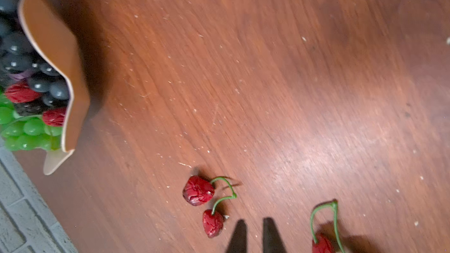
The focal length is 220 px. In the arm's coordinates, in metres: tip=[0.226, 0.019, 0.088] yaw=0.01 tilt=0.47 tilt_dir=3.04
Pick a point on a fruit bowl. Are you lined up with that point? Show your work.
Fruit bowl: at (49, 35)
Going straight down, the gripper lands at: (302, 137)
Offset right in the picture ≈ -0.213 m
Offset up in the picture ≈ 0.063 m
Picture right, in the arm's axes = (cos(yaw), sin(yaw)) = (cos(0.01), sin(0.01)) = (1.000, 0.010)
Picture up, in the arm's axes = (-sin(yaw), cos(yaw)) = (-0.010, 1.000)
Move = offset right · picture right + offset up · picture up = -0.213 · (1.000, 0.010) + 0.063 · (-0.010, 1.000) = (-0.214, 0.061) m
New position = tip + move = (0.226, 0.019) + (-0.214, 0.061) = (0.012, 0.080) m
Distance to move = √((-0.214)² + 0.061²) = 0.223 m
Lined up (within 0.02 m)? 0.223 ≥ 0.02, so no
